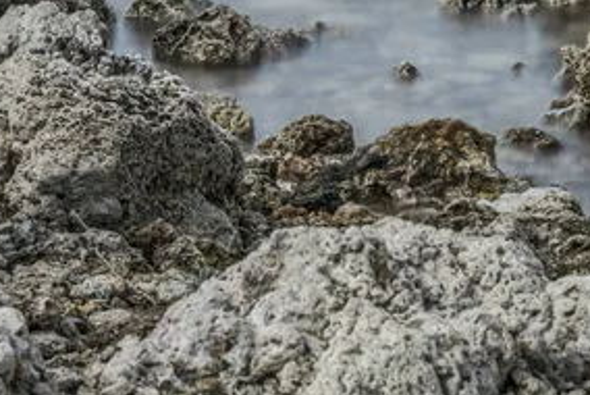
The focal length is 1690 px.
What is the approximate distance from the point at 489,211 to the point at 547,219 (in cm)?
34

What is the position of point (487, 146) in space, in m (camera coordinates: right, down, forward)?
(1.19, -0.31, 10.39)

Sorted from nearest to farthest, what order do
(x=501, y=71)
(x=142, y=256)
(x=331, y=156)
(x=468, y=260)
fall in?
(x=468, y=260), (x=142, y=256), (x=331, y=156), (x=501, y=71)

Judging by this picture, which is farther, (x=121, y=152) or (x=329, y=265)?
(x=121, y=152)

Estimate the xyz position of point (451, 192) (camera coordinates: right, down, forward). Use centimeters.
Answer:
(93, -3, 996)

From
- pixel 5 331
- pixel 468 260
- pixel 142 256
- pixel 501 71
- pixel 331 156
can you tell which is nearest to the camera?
pixel 5 331

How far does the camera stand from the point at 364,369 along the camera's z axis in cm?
411

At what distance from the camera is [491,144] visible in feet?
34.3

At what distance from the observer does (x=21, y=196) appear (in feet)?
22.6

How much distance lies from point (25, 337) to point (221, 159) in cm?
344

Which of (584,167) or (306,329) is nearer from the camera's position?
(306,329)

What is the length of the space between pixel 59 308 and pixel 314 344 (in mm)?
1131

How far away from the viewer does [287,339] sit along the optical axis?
4330 millimetres

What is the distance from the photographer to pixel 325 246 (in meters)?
4.69

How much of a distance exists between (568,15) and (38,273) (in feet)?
33.0

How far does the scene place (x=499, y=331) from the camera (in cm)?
437

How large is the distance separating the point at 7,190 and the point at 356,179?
3.53m

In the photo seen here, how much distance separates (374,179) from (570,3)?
594cm

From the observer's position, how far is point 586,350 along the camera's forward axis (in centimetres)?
464

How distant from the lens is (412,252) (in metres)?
4.86

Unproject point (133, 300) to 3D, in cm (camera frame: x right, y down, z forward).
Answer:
(-52, 33, 552)

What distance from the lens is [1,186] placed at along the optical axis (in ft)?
23.2

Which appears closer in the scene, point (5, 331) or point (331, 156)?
point (5, 331)
